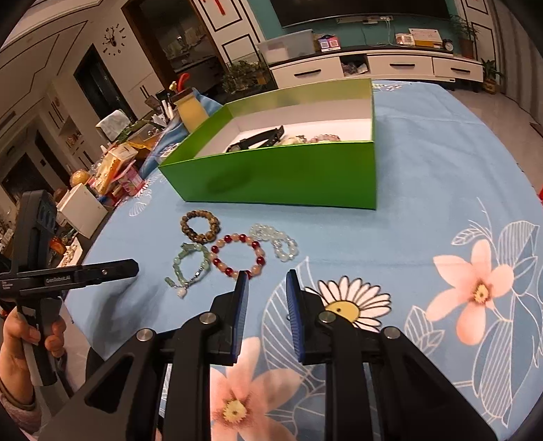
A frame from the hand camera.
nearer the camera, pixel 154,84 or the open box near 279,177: open box near 279,177
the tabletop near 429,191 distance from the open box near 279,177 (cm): 15.7
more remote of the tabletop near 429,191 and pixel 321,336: tabletop near 429,191
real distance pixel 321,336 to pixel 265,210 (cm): 18.0
